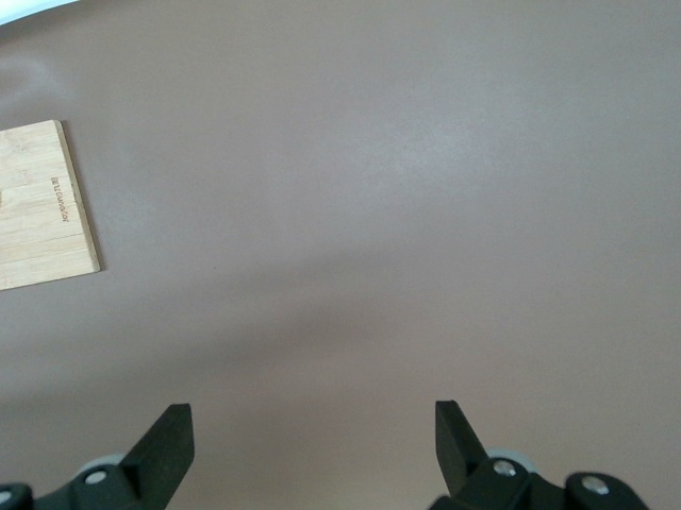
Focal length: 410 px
1. Estimate the distance from the camera to pixel column 522, row 444.
About 654 millimetres.
2. Depth reading at pixel column 239, row 58?
598 millimetres or so.
3. From where this photo was taken, how far away is pixel column 396, row 217?
Looks like 616 millimetres.
4. how far is it pixel column 28, row 131 to pixel column 239, row 58
It comes to 342 millimetres.
5. Report the depth value at pixel column 28, row 131.
It's roughly 619 millimetres from the lens.
